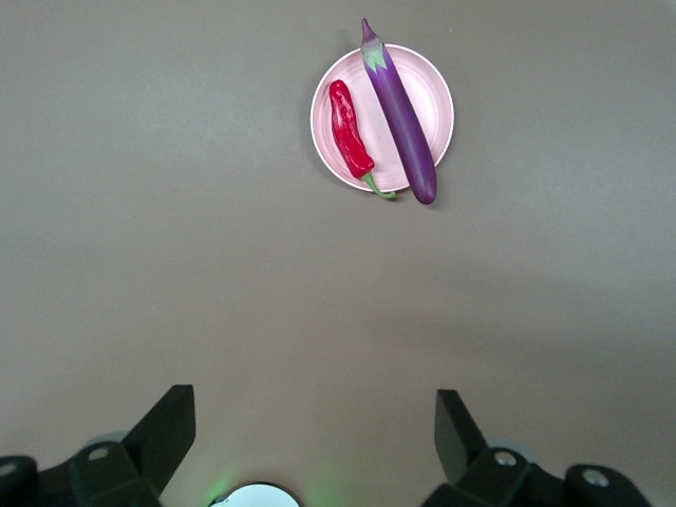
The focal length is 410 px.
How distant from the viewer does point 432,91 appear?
22.51 inches

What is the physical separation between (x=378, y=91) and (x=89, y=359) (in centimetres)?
61.3

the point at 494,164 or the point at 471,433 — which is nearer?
the point at 471,433

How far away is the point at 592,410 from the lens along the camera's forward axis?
65.1 centimetres

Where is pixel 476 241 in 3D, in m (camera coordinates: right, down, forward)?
(0.204, -0.025, 0.616)

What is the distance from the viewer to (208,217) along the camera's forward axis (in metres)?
0.62

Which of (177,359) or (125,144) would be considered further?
(177,359)

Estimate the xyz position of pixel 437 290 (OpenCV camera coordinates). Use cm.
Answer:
(14.8, 5.1, 63.0)

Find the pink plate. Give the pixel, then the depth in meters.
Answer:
(436, 100), 0.573 meters

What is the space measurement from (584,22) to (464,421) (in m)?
0.65

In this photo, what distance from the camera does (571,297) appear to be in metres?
0.62

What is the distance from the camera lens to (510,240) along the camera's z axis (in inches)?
24.18

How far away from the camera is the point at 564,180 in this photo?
598 mm

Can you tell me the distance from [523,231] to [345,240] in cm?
26.6

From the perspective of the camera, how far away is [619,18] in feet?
1.84

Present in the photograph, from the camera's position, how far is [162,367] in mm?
661

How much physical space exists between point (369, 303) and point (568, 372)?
1.102 ft
